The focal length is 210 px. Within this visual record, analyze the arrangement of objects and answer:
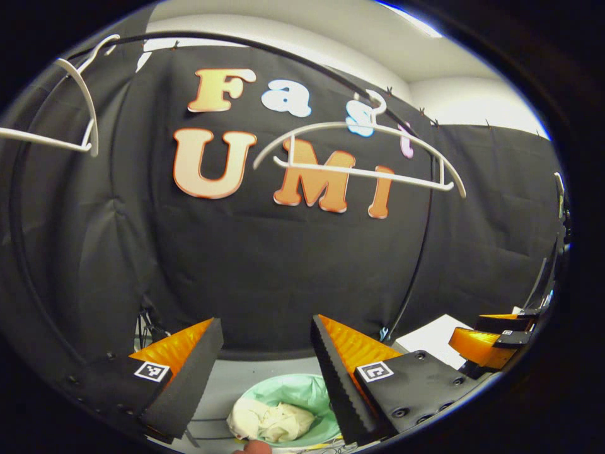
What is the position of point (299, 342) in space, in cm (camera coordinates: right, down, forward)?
(0.9, 67.8, 88.9)

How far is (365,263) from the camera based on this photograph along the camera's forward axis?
88.0cm

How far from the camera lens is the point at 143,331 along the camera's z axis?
0.576 m

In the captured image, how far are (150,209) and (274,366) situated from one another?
108.5cm

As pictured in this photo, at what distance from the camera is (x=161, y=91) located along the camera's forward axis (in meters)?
0.500

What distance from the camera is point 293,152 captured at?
0.742 metres

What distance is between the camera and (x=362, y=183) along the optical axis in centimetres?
81.9

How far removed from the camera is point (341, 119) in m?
0.769

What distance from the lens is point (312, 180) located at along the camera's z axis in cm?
76.5

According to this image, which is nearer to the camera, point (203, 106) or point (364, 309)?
point (203, 106)

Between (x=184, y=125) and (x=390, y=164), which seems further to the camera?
(x=390, y=164)

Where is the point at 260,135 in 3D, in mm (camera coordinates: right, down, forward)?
(-149, -402, 696)

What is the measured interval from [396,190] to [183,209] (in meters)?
0.913

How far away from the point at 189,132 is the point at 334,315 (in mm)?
1116

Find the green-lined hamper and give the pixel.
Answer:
(306, 391)

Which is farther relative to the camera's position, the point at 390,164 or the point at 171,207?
the point at 390,164

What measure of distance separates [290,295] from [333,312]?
0.251 m

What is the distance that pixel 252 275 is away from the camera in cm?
77.2
